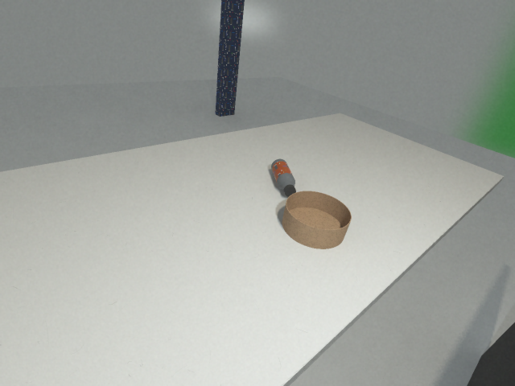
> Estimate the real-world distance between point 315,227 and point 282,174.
23.7 cm.
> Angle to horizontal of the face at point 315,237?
89°.
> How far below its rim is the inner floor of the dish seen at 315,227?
4.8 cm.
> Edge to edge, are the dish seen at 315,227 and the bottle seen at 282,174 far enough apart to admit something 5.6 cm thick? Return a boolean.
False
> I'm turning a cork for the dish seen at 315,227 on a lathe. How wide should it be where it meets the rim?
14.5 cm.
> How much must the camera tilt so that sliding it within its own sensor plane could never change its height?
58°.
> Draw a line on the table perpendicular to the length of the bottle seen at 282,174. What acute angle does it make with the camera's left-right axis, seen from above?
13°.
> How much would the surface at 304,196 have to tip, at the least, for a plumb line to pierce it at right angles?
90°.
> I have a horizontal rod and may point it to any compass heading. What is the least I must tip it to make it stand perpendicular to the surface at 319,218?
90°.
